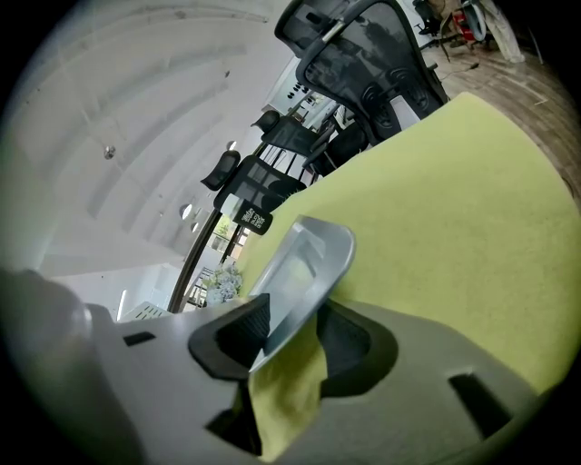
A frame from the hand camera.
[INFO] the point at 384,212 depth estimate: 12.6 cm.
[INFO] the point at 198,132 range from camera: 341.4 cm.
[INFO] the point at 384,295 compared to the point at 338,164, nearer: The point at 384,295.
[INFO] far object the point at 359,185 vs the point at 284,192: The point at 284,192.
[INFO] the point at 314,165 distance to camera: 103.5 cm.
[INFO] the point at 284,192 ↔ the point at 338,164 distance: 47.0 cm.
